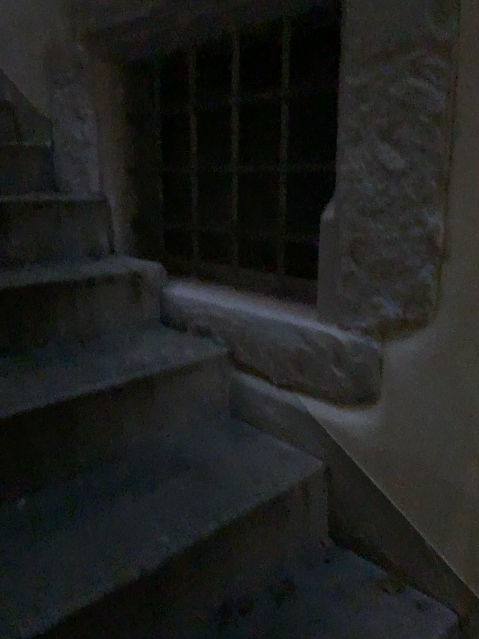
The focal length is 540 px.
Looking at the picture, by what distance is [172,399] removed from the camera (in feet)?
4.15

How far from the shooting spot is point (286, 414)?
124 cm

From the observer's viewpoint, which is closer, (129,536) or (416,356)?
(129,536)

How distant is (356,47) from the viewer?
97cm

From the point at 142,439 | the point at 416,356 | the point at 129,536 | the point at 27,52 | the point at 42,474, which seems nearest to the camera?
the point at 129,536

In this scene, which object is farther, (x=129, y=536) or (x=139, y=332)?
(x=139, y=332)

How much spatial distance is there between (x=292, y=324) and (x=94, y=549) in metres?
0.59

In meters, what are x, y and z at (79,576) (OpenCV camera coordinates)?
(-0.25, 0.42, 0.85)

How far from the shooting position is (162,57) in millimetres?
1608

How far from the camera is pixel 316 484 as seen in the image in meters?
1.17

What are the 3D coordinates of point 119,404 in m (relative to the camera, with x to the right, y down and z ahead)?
(-0.26, 0.20, 1.17)

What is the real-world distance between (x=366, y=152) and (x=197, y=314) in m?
0.64

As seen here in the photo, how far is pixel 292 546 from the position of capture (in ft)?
3.65

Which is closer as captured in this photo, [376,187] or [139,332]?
[376,187]

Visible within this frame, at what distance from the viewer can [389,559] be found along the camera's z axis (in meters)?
1.08

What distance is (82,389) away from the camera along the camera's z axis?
1104mm

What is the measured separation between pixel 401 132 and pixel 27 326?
0.96 m

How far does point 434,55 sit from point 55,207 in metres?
1.18

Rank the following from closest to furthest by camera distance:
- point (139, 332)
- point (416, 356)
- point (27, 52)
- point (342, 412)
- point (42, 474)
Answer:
point (416, 356) → point (42, 474) → point (342, 412) → point (139, 332) → point (27, 52)

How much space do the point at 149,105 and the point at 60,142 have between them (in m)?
0.38

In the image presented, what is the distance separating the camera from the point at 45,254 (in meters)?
1.62

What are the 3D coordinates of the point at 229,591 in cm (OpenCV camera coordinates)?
(-2, 52, 101)

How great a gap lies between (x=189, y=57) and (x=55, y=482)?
47.1 inches
